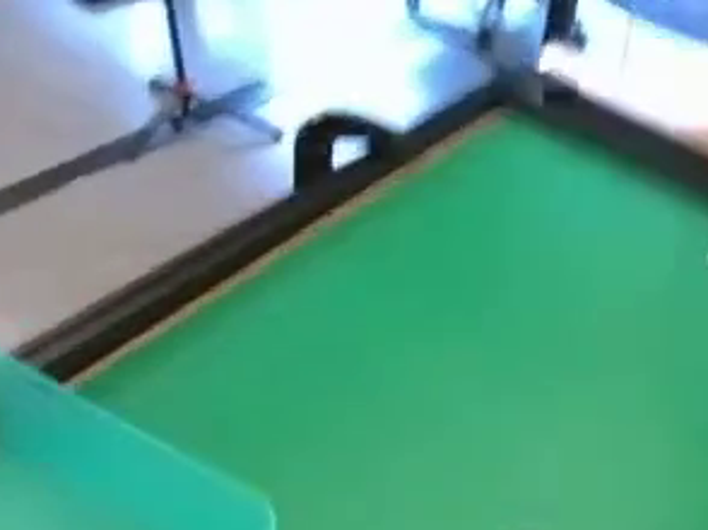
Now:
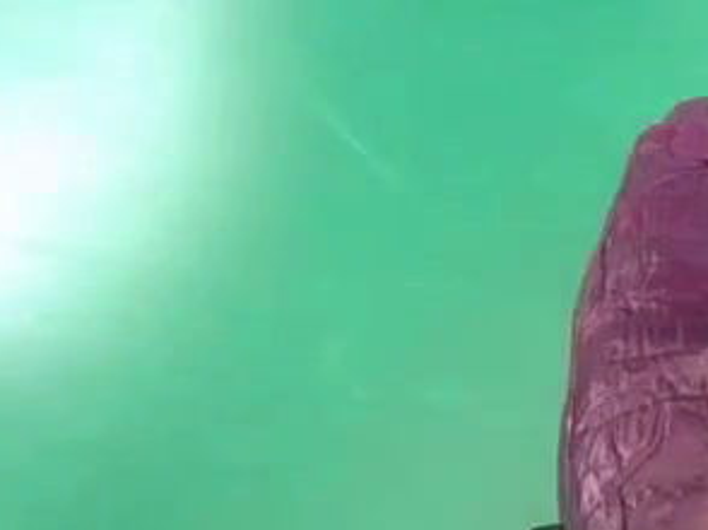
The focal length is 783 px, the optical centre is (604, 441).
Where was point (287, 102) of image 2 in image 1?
[465, 462]
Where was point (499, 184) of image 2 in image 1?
out of view
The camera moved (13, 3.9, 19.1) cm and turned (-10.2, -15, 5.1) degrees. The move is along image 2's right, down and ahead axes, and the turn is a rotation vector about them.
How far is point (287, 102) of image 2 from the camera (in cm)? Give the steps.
Same point in image 1: (465, 462)
Lens distortion: small
Without the rotation = (465, 462) rotated by (10.2, 15, -5.1) degrees = (668, 325)
Disparity in x = 668 - 287 = 381 px
Pixels from centre = 668 - 604 = 64 px
Depth = (focal length · move right - pixels from centre · move ahead) / disparity = (783 · 13 - 64 · 19.1) / 381 = (10179 - 1222.4) / 381 = 8956.6 / 381 = 23.5 cm
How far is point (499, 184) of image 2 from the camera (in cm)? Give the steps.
Same point in image 1: out of view, so can't triangulate
Estimated depth ≈ 21.1 cm
